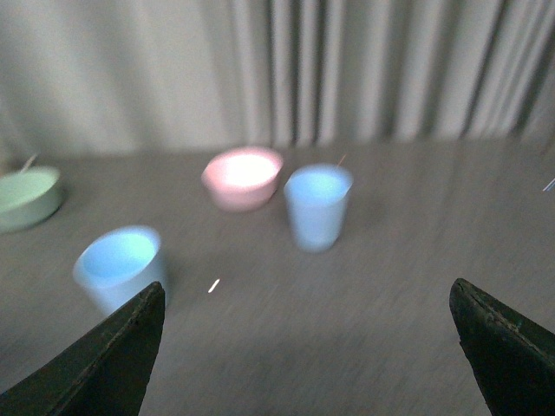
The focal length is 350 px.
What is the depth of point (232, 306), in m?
0.37
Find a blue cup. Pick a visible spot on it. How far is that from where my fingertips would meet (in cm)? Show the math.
Where the fingertips would meet: pixel (304, 289), depth: about 10.0 cm
Blue cup: pixel (316, 190), depth: about 46.2 cm
Ahead = object depth - fingertip depth = 46.2 - 10.0 = 36.2 cm
Right of the fingertips: about 4.4 cm
Down from the fingertips: about -5.2 cm
Straight-line distance = sqrt(ahead^2 + right^2 + down^2) = sqrt(36.2^2 + 4.4^2 + (-5.2)^2) = 36.8 cm
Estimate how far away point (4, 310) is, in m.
0.38
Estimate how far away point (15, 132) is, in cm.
70.5
